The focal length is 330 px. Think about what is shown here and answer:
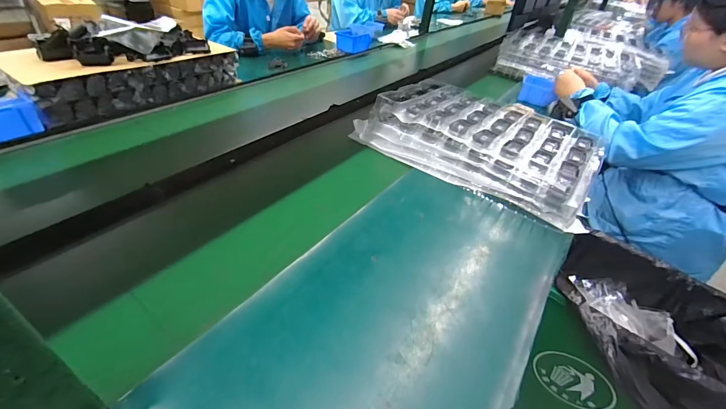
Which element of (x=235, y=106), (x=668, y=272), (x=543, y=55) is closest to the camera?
(x=668, y=272)

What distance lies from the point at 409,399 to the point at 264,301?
0.224 meters

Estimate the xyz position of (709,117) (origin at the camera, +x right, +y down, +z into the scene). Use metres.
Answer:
(0.834, -0.209, 0.805)

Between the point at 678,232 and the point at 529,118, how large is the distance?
56.2 centimetres

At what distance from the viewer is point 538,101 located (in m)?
1.159

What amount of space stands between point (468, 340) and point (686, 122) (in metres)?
0.852

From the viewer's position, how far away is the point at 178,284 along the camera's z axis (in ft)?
1.656

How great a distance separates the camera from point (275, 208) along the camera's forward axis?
2.121 feet

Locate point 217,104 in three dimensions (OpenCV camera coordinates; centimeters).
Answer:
(-42.4, -28.9, 97.2)

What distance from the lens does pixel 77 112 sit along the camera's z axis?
0.723 m

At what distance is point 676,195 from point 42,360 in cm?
134.9

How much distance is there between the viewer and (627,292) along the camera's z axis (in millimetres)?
898

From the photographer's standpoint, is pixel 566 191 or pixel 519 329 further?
pixel 566 191

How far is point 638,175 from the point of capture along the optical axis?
40.12 inches

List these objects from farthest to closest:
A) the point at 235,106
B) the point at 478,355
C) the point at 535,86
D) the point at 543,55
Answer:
1. the point at 543,55
2. the point at 535,86
3. the point at 235,106
4. the point at 478,355

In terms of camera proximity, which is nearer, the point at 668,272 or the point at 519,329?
the point at 519,329

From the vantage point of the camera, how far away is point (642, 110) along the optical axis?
117.0 cm

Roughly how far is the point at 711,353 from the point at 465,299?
692 millimetres

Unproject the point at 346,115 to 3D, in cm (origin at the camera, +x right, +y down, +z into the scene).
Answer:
(-4.9, -26.3, 98.9)

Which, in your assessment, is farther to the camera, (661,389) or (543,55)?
(543,55)

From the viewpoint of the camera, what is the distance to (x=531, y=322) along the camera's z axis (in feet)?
1.571

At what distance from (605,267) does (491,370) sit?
70.8 centimetres

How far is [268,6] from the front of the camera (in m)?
1.319
